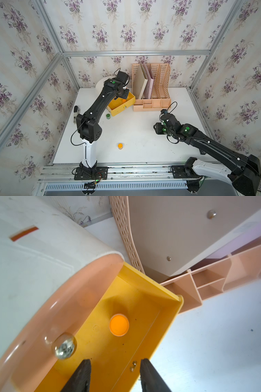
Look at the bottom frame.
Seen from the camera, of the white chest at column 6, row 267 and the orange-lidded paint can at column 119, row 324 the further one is the orange-lidded paint can.
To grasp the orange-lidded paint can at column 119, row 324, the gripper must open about 3 cm.
